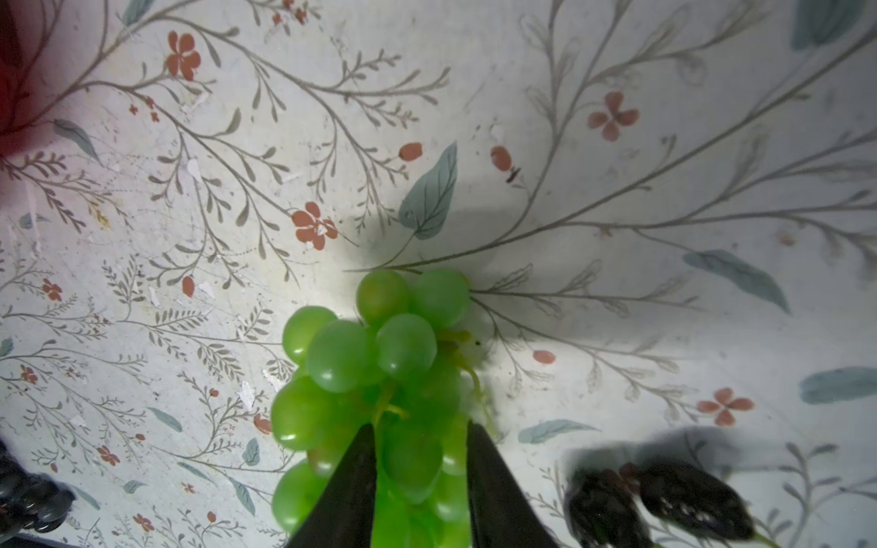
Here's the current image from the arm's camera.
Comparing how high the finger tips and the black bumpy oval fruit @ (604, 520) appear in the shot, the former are higher.
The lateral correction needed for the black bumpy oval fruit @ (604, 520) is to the right.
